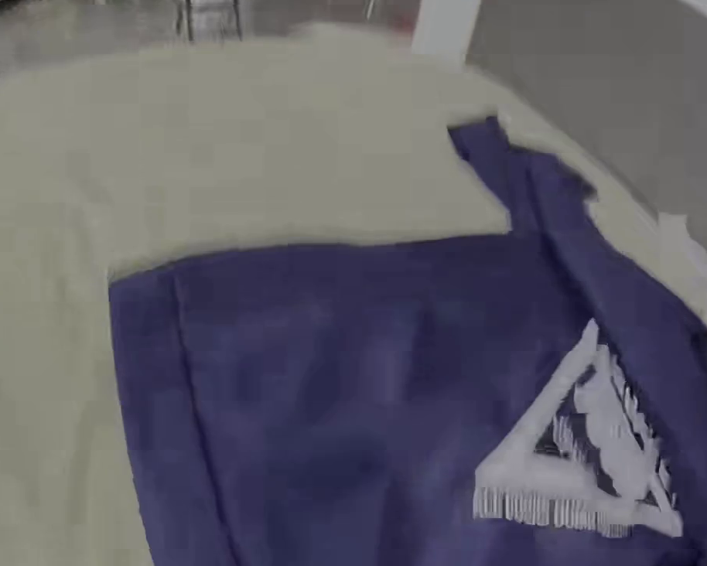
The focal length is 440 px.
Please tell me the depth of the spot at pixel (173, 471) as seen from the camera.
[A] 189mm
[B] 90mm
A
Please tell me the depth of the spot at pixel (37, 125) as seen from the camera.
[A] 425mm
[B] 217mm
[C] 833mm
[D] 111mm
A
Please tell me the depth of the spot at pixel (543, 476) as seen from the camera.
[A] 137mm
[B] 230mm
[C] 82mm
B
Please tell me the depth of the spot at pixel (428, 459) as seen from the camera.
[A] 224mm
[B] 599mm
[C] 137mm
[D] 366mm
A
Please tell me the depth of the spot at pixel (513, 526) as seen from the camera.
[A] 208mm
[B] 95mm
A
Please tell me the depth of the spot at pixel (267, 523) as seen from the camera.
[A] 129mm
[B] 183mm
B
